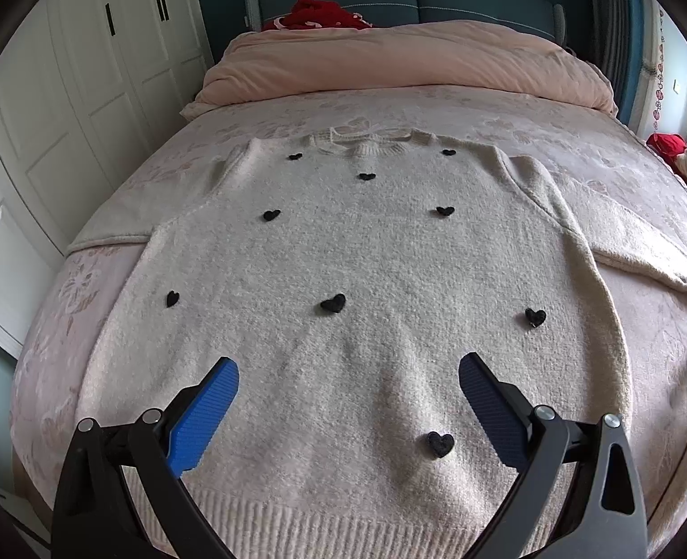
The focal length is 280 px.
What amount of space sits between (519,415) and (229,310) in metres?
0.214

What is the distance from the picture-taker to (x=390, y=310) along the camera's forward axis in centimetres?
20.1

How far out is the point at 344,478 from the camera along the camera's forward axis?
0.132 meters

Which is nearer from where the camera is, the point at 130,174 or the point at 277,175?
the point at 277,175

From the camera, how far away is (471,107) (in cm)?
50.4

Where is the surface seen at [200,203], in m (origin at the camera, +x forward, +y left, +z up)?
(0.337, 0.199, 0.105)

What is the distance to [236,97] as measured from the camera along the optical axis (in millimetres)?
664

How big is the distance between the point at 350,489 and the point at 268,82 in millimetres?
883

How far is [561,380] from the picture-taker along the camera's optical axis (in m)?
0.144

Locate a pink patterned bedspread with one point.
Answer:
[593,133]

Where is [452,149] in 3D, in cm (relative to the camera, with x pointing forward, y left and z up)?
(35.2, -16.0, 19.0)

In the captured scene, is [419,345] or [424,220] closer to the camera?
[419,345]

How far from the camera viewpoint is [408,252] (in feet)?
0.774

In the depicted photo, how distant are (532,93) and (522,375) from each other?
102.6cm

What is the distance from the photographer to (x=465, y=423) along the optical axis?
143mm

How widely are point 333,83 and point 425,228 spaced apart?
2.088ft

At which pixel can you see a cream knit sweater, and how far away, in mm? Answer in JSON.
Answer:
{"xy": [347, 263], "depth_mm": 235}

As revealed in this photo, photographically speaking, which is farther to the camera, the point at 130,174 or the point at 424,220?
the point at 130,174

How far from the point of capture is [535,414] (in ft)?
0.199

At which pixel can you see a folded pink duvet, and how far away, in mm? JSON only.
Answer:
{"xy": [392, 60], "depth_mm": 587}
